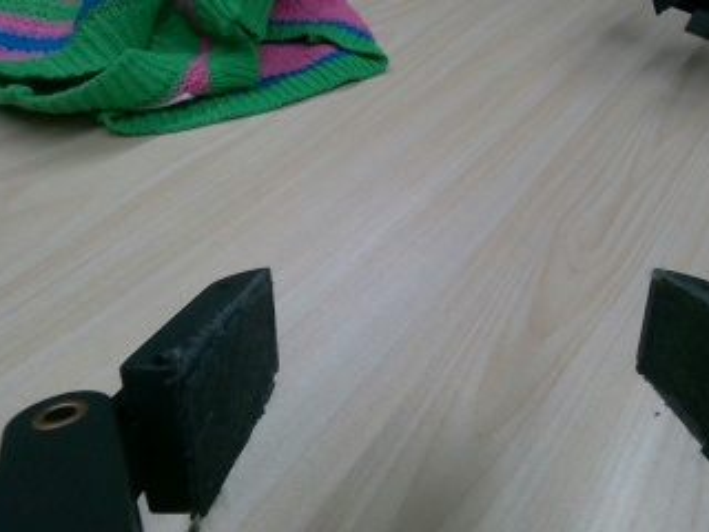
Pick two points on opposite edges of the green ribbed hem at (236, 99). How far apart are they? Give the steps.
Real size ≈ 13.9 cm
Edges: (112, 129), (386, 64)
Size in pixels = sqrt((386 - 112)^2 + (129 - 64)^2) = 282 px
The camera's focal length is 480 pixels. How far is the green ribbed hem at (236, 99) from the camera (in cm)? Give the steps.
Depth = focal length * real size / size in pixels = 480 * 13.9 / 282 = 23.7 cm
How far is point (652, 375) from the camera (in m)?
0.093
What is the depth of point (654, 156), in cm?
24.9
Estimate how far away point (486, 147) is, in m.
0.236
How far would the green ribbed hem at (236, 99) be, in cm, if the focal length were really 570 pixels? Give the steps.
Depth = focal length * real size / size in pixels = 570 * 13.9 / 282 = 28.1 cm
